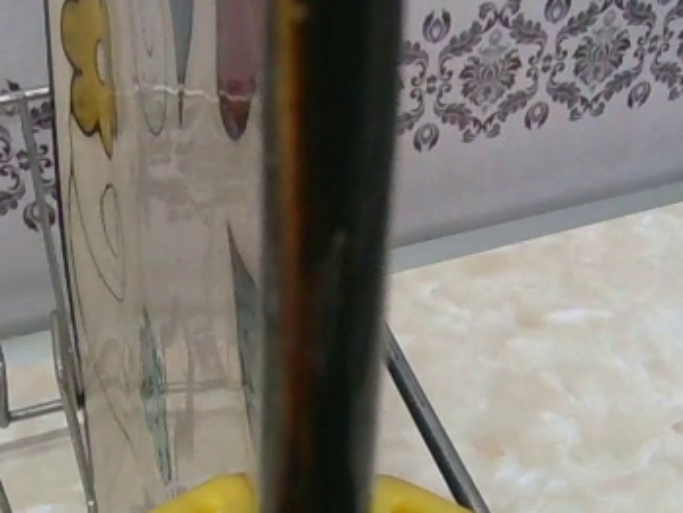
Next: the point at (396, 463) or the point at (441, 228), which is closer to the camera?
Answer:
the point at (396, 463)
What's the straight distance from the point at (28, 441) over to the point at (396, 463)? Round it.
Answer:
14 cm
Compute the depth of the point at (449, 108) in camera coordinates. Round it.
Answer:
36 cm
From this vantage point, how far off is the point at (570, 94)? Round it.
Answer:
38 cm
